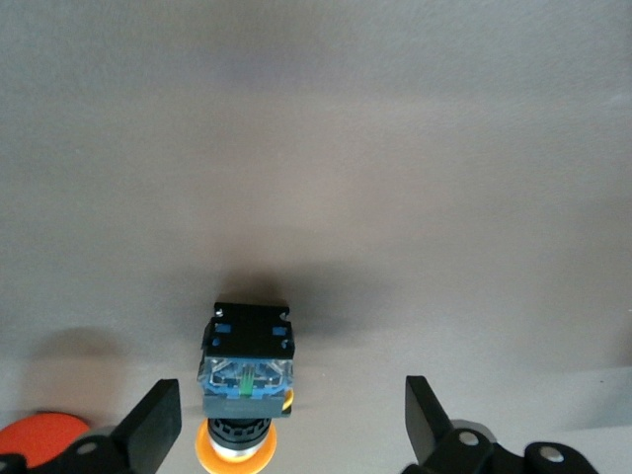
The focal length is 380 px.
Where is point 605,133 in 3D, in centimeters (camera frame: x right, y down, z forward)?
(10.3, -3.9, 13.7)

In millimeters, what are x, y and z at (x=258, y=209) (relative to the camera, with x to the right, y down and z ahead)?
(-22, -11, 138)

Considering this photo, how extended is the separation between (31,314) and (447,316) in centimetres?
18.0

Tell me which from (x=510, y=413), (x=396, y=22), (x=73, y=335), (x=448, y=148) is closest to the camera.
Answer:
(x=396, y=22)

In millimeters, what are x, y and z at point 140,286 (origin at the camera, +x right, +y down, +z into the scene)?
(-71, 18, 152)

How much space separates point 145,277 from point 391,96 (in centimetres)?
11.3

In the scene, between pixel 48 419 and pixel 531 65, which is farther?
pixel 48 419

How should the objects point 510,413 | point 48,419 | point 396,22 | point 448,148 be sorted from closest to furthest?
1. point 396,22
2. point 448,148
3. point 48,419
4. point 510,413

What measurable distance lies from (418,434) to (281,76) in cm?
12.5

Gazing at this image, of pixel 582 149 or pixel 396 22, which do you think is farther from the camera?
pixel 582 149

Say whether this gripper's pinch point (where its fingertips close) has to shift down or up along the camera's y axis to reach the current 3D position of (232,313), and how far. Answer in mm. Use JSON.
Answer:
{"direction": "up", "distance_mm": 32}

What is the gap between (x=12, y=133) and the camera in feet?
0.373

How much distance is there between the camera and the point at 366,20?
0.107m

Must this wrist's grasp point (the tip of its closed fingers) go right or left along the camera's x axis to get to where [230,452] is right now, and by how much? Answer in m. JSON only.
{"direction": "left", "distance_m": 0.030}

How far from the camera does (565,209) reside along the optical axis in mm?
154

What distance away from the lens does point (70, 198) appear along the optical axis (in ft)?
0.418

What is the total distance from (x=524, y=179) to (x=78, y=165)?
0.156m

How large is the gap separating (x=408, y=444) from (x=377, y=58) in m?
0.236

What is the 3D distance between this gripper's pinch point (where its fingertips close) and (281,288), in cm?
4.3

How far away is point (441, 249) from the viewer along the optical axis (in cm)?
15.9

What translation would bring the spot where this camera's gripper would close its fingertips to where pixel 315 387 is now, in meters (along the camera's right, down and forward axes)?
(0.008, 0.015, 0.038)

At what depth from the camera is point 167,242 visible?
0.142 meters

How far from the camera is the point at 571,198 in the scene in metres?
0.151

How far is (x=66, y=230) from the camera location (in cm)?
13.4

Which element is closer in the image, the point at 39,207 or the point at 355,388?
the point at 39,207

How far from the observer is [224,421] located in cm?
16.8

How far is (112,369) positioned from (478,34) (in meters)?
0.199
